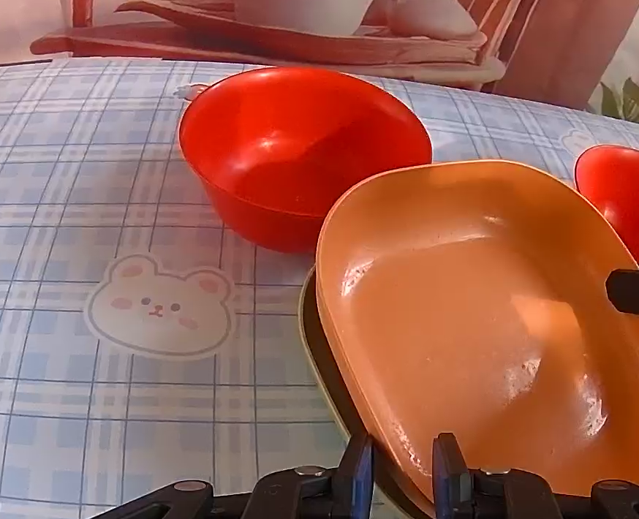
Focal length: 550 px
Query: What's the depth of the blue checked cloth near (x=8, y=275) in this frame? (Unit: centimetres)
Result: 23.5
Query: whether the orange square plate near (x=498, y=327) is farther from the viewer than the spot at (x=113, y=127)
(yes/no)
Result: no
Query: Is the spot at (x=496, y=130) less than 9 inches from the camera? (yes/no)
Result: no
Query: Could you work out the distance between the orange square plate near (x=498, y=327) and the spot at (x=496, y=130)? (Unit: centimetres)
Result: 22.0
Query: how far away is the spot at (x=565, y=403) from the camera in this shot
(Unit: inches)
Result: 7.2
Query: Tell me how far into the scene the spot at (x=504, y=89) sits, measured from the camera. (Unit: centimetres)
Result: 54.9
